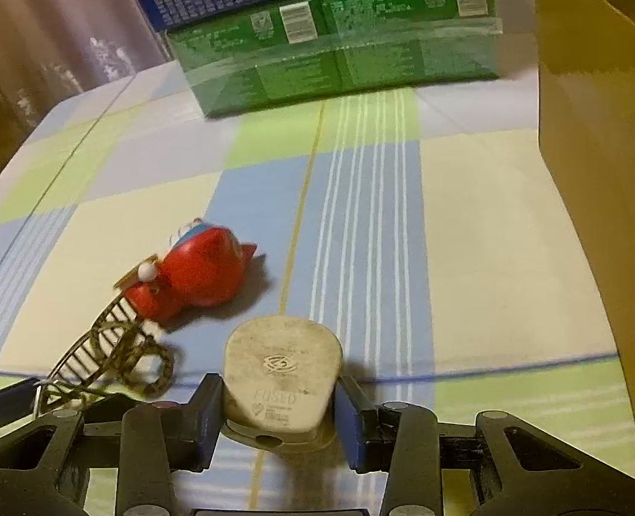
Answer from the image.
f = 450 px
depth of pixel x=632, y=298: 15.1 cm.
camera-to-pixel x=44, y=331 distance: 27.3 cm.
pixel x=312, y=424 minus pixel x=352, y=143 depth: -19.7 cm.
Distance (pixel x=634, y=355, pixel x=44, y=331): 34.5 cm.
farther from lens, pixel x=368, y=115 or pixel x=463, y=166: Pixel x=368, y=115.
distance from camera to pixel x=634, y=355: 15.0 cm.
